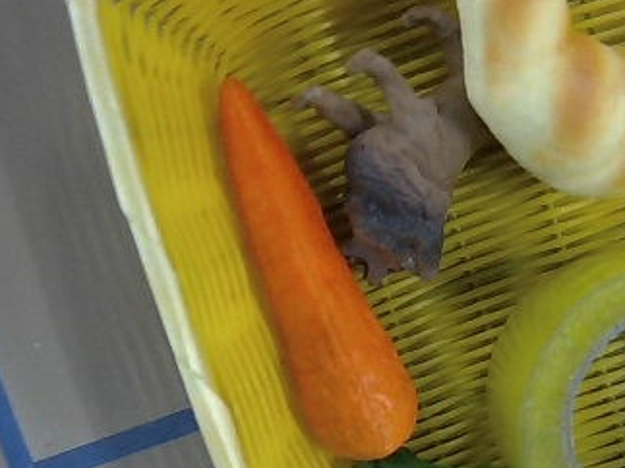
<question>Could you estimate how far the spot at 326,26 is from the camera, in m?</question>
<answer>0.339 m.</answer>
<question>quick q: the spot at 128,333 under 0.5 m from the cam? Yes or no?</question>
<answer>Yes.</answer>
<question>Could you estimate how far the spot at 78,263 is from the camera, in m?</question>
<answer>0.345 m.</answer>
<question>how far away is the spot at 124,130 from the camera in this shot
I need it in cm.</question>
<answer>28.3 cm.</answer>
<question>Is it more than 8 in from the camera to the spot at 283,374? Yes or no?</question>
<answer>Yes.</answer>
